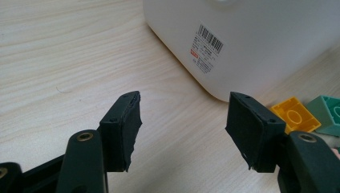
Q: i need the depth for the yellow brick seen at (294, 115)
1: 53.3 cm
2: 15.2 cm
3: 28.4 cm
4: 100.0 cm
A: 2
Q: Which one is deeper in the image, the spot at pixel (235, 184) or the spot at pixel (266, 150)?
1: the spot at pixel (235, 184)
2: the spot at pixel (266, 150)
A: 1
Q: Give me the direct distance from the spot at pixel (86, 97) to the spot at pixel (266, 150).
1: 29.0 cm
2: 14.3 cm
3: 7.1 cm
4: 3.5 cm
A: 2
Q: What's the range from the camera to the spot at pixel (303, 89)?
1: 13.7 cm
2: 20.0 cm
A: 2
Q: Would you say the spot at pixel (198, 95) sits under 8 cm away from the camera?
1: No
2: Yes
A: 1
